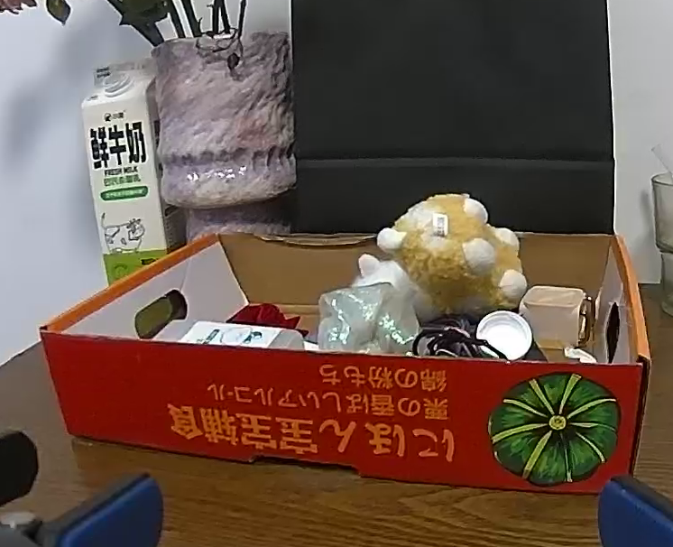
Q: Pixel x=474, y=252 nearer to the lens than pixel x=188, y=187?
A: Yes
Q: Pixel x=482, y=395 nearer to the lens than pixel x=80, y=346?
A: Yes
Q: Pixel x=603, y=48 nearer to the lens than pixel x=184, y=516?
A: No
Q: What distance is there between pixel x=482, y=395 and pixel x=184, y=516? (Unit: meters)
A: The distance separating pixel x=482, y=395 and pixel x=184, y=516 is roughly 0.155 m.
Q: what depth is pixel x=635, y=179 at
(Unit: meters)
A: From the lens, pixel x=635, y=179 is about 0.569 m away.
